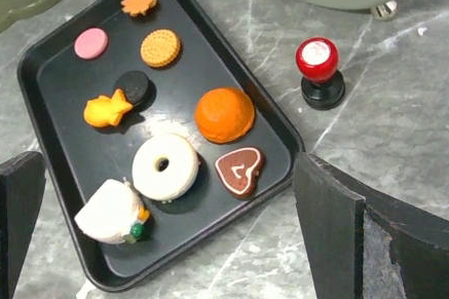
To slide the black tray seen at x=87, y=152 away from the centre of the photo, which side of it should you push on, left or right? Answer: right
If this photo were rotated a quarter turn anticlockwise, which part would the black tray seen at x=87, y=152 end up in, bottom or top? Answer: bottom
